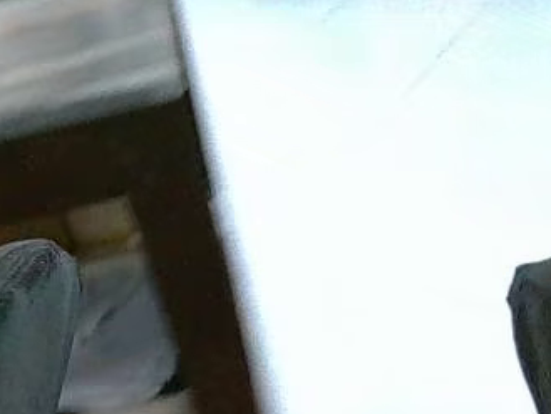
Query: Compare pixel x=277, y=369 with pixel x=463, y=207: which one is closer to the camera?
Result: Pixel x=277, y=369.
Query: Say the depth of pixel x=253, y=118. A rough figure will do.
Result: Approx. 343 millimeters.
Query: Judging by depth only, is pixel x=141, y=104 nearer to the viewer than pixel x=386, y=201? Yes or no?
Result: No.
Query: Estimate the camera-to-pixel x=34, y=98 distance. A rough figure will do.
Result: Approx. 443 millimeters.
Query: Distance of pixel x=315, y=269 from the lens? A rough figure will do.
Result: Approx. 225 millimeters.
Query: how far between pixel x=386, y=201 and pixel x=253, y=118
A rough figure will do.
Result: Approx. 111 millimeters.
